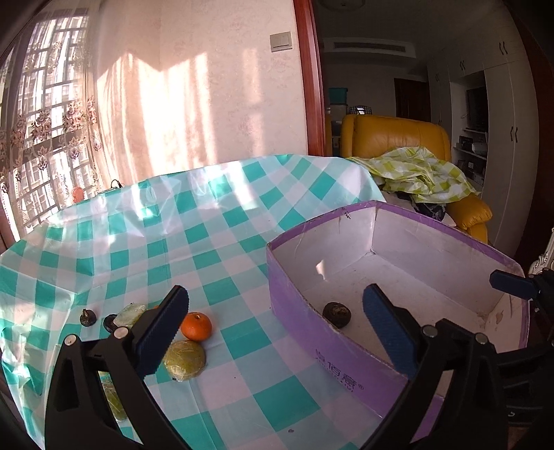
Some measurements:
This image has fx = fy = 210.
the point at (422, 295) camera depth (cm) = 28.8
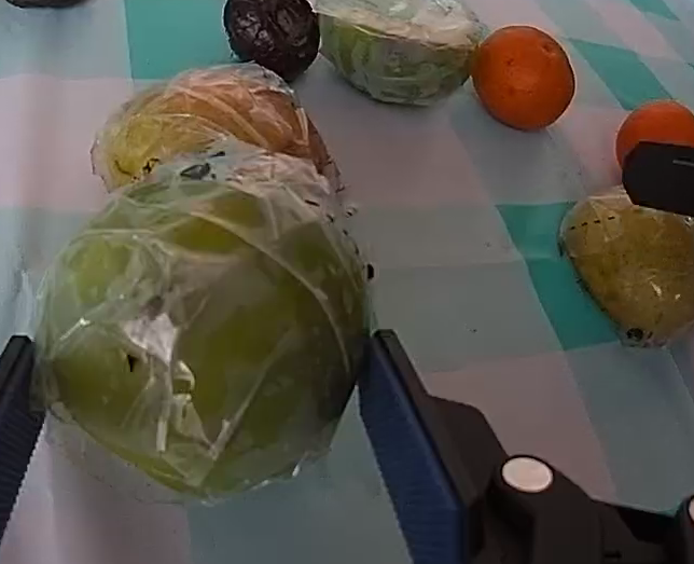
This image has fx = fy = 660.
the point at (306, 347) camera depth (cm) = 10.1
